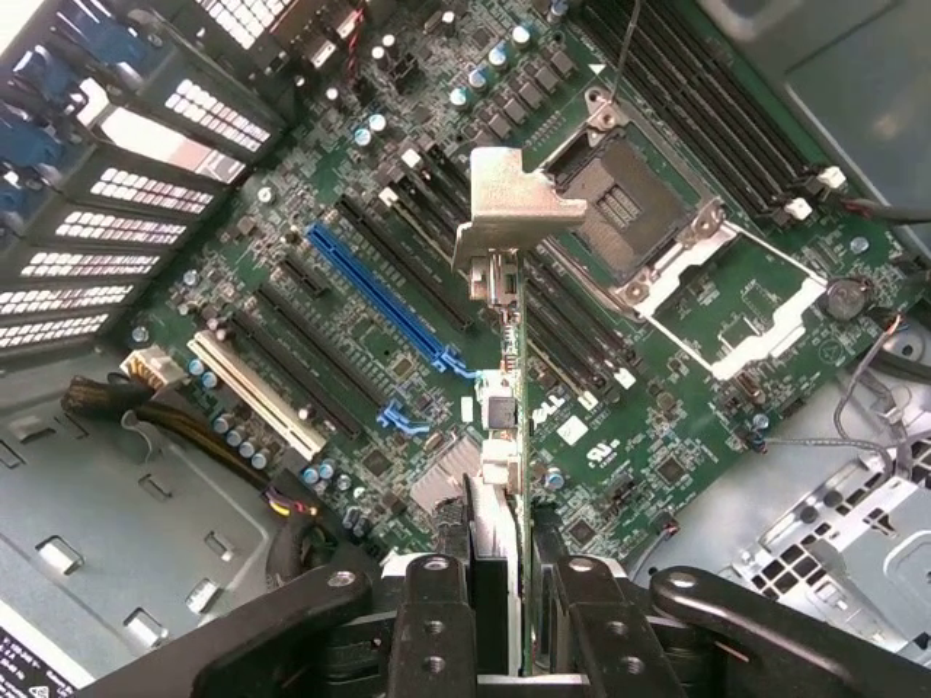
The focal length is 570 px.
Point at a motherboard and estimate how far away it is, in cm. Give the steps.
Position in the image: (322, 326)
Endpoints: (318, 494), (733, 54)
Span in pixels = √((733 - 318)² + (494 - 54)²) = 605 px
Physical span ≈ 30.4 cm
Depth = focal length × physical span / span in pixels = 570 × 30.4 / 605 = 28.6 cm
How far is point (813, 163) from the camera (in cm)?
27.5
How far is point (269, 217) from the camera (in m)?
0.291
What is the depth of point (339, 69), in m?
0.275
